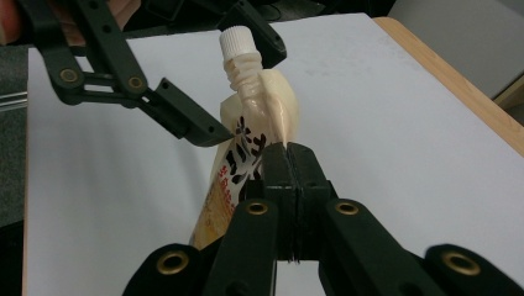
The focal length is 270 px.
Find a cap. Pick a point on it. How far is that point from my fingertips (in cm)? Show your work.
Where the fingertips would meet: pixel (282, 163), depth ≈ 11.2 cm
Cap: pixel (237, 42), depth ≈ 10.3 cm
Forward = object depth − fingertip depth = 10.3 − 11.2 = -0.9 cm
Right of the fingertips ≈ -1.8 cm
Down from the fingertips ≈ -4.7 cm
Distance = √(forward² + right² + down²) = √((-0.9)² + (-1.8)² + (-4.7)²) = 5.1 cm
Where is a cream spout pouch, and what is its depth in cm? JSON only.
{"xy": [258, 111], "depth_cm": 10.0}
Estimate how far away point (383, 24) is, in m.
0.479
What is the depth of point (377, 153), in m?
0.294
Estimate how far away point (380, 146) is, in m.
0.300
